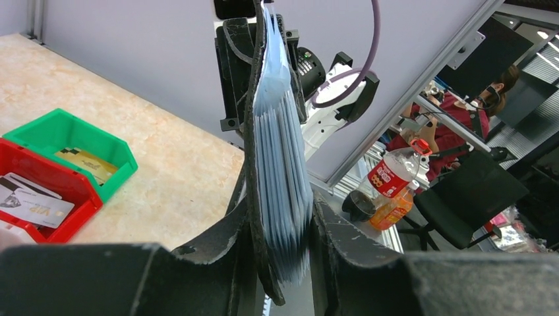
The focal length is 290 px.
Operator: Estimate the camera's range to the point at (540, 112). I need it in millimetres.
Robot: Roughly 4037 mm.
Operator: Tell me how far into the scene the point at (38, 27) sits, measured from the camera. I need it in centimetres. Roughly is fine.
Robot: Approximately 82 cm.
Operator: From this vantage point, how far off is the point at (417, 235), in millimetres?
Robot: I'd say 2577 mm.
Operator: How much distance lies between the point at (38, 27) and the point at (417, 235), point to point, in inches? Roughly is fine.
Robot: About 111 in, straight-line.
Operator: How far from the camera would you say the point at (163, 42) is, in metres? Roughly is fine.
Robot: The camera is 0.82 m from the point at (163, 42).
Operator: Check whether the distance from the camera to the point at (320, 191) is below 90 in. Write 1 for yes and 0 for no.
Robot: 1
